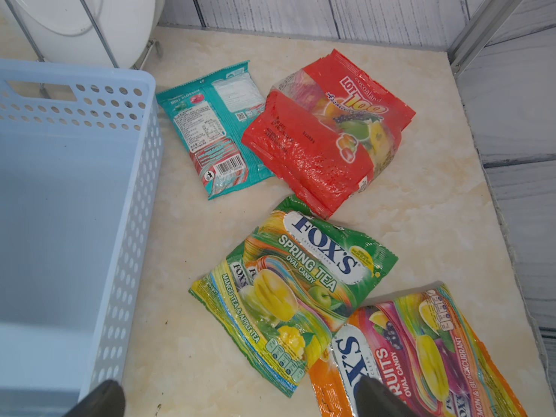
[request] To grab the basket at x=142, y=175, do I steer left or right?
[reply] To bring the tool in line with the basket at x=142, y=175, nudge it left.
[request] How far past the fingertips, in the pointing direction, is the basket at x=142, y=175? Give it in centimetres.
[reply] The approach-axis offset between the TCP and the basket at x=142, y=175 is 17.0 cm.
[request] In the camera's picture, would you move the gripper up or down to point at the basket at x=142, y=175?
[reply] For the jaws to point directly at the basket at x=142, y=175, the camera frame direction is up.
